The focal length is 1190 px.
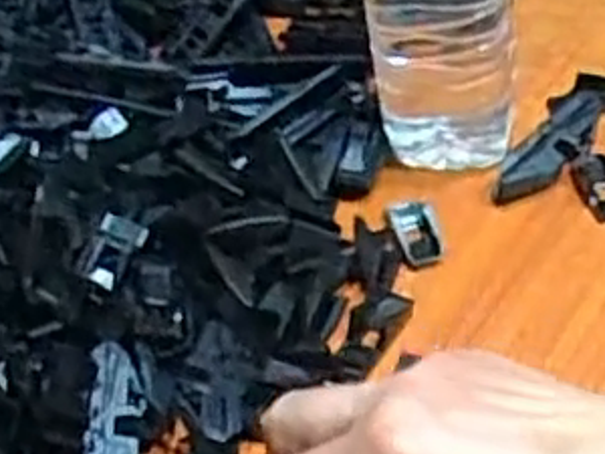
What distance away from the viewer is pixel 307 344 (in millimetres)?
496

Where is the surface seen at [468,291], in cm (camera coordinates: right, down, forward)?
(7.2, 2.8, 51.0)

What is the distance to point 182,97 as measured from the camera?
0.613m

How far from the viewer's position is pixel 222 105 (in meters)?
0.601

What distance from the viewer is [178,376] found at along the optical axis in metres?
0.471

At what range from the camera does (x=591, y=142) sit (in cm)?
55.8

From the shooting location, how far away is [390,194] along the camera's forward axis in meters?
0.570

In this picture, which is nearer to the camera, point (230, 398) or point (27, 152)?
point (230, 398)

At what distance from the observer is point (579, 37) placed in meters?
0.632

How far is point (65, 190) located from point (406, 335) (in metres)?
0.162

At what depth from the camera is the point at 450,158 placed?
22.94 inches

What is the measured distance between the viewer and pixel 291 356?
1.599 ft

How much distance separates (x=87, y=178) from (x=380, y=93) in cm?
14.0

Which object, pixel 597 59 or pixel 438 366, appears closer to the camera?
pixel 438 366

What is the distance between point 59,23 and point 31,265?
23.9cm

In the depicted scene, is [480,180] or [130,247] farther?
[480,180]

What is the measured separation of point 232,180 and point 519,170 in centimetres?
13.3

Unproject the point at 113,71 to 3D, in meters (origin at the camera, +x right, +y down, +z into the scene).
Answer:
(-0.096, -0.080, 0.620)

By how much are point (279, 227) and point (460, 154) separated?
11.3 centimetres

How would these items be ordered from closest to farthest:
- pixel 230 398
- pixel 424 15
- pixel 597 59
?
1. pixel 230 398
2. pixel 424 15
3. pixel 597 59

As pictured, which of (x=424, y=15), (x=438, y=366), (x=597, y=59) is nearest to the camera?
(x=438, y=366)

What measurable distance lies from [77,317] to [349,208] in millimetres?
143

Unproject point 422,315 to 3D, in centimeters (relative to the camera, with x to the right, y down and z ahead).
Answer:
(5.1, 3.8, 50.2)
